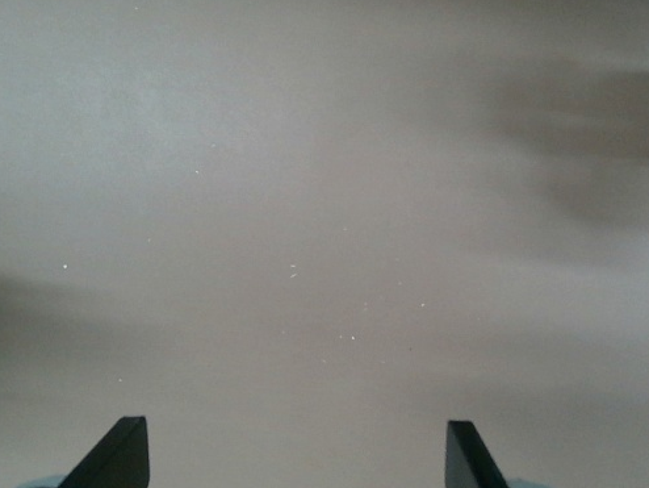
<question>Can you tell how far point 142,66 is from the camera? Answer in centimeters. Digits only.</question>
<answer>56.7</answer>
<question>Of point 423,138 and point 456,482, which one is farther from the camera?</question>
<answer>point 423,138</answer>
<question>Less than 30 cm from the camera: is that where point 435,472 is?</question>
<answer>No.</answer>
